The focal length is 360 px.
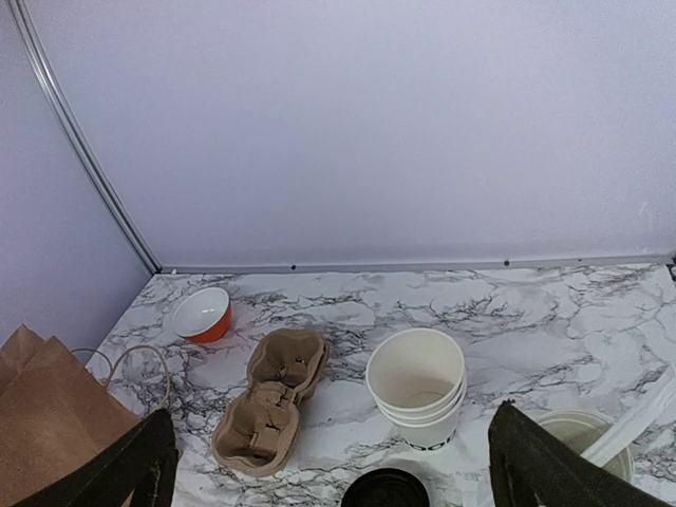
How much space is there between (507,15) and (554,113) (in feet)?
0.48

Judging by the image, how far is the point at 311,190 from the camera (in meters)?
0.62

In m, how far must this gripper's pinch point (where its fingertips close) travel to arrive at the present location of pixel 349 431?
0.36

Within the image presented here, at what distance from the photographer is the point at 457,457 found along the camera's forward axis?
34.5 cm

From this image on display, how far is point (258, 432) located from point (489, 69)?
22.06 inches

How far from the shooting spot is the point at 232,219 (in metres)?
0.73

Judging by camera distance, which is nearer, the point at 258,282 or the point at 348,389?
the point at 348,389

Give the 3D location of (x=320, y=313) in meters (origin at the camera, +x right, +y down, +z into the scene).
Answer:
(-0.014, 0.104, 0.599)

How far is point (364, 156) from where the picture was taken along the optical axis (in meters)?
0.55

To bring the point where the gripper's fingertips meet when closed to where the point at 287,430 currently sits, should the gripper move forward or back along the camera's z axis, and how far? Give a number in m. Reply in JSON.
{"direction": "forward", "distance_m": 0.289}

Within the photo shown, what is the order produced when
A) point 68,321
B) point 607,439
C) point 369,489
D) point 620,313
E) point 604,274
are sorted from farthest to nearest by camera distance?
1. point 68,321
2. point 604,274
3. point 620,313
4. point 369,489
5. point 607,439

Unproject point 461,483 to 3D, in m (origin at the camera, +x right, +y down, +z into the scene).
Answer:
(0.142, 0.250, 0.319)

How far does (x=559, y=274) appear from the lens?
49.6 cm

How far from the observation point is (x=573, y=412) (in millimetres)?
209

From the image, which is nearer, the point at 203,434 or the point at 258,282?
the point at 203,434

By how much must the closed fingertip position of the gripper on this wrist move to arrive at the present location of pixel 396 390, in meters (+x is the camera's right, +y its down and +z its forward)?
(0.070, 0.095, 0.267)

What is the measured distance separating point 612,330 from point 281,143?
578 mm

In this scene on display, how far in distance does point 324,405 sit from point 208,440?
17.8cm

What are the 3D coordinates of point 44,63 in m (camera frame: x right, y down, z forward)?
(-0.664, -0.435, 0.591)

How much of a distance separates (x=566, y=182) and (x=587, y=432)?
0.38m

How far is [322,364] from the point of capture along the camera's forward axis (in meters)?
0.45

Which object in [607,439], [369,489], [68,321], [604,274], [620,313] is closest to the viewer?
[607,439]

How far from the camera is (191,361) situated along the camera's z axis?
59.1 centimetres

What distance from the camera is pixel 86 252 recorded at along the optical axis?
0.75 m

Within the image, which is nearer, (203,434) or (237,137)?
(203,434)

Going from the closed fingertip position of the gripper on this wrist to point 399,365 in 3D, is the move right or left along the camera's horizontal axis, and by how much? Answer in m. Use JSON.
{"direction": "right", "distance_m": 0.070}

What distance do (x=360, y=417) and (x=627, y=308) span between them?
1.351 ft
